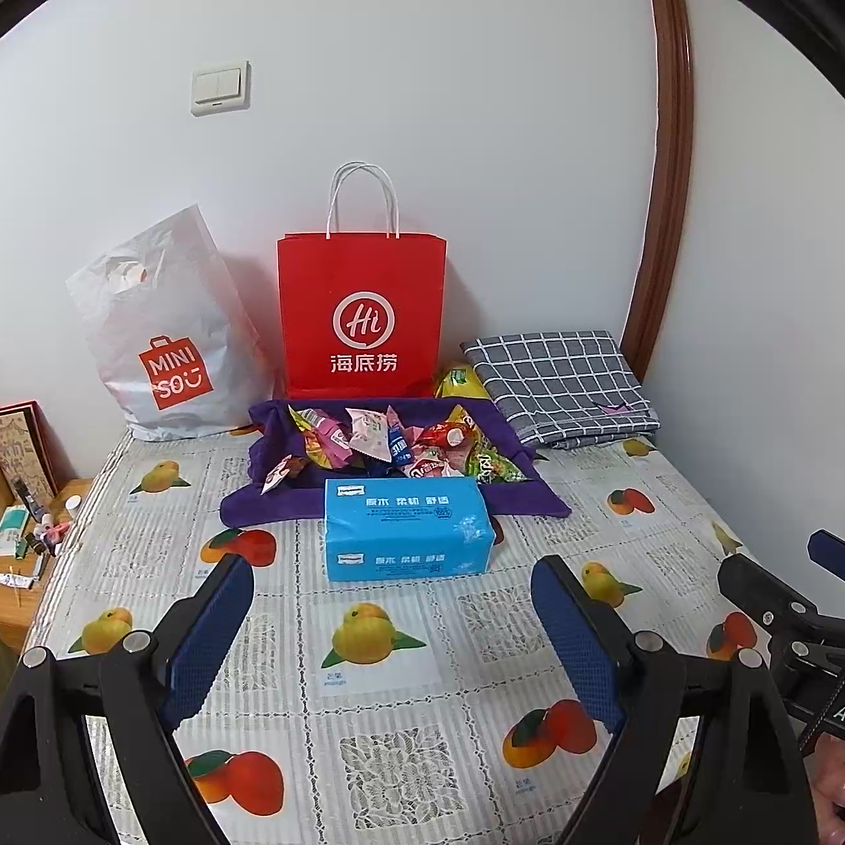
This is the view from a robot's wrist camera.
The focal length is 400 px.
If a marble started at the grey checked cloth @ x=563, y=389 and rolled straight toward the right edge of the photo, would it cross the photo's centre line?
=> no
If the white plastic bag @ x=169, y=333 were pushed a little toward the right edge of the frame, would it get farther from the centre?
=> no
For the quickest grab of the white plastic bag @ x=169, y=333, should the gripper parked at the left or right edge of the picture be used?
=> left
